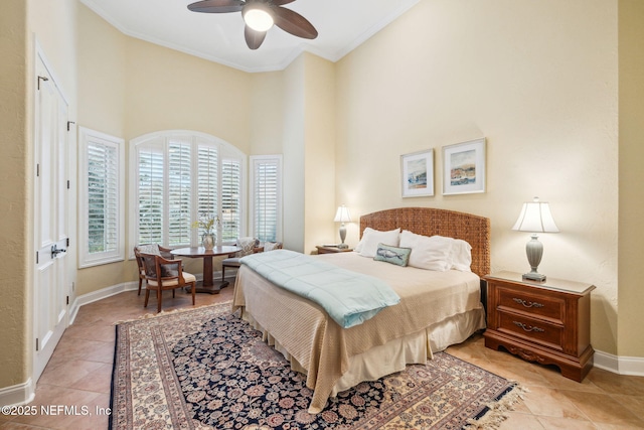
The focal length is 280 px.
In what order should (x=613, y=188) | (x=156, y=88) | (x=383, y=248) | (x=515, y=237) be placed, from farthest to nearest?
1. (x=156, y=88)
2. (x=383, y=248)
3. (x=515, y=237)
4. (x=613, y=188)

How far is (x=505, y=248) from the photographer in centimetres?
304

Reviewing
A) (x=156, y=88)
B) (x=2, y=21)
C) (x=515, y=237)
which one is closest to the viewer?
(x=2, y=21)

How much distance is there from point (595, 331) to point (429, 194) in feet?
6.82

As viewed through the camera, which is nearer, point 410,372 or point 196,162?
point 410,372

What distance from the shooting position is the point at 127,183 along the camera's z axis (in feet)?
15.3

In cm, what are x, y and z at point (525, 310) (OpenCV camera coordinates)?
(181, 85, 250)

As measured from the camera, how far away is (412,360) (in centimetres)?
241

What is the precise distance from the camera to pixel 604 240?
240 cm

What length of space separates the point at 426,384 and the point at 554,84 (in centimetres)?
295

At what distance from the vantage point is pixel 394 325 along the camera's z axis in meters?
2.22

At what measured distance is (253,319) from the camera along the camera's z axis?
3197 millimetres

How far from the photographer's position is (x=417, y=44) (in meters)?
3.94

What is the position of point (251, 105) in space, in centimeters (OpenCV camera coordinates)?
(-148, -229, 588)

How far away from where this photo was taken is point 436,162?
372cm

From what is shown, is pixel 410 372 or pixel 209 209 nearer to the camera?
pixel 410 372

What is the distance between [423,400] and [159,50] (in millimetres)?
6250

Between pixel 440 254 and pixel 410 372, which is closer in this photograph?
pixel 410 372

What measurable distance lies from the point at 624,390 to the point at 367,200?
11.3 feet

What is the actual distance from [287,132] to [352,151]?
1.45 metres

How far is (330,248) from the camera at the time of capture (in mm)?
4855

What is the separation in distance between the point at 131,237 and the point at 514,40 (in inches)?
231

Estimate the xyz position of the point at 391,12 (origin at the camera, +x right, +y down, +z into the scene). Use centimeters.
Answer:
(105, -302, 421)
